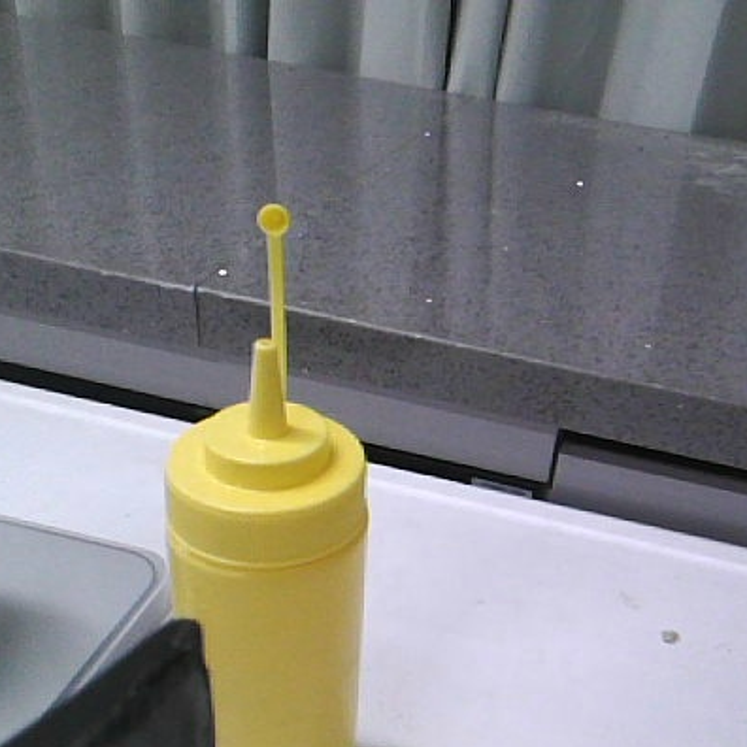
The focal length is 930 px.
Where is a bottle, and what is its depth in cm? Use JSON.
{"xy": [268, 476], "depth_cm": 27.4}
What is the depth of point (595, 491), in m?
0.564
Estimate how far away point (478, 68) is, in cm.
105.4
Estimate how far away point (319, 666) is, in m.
0.304
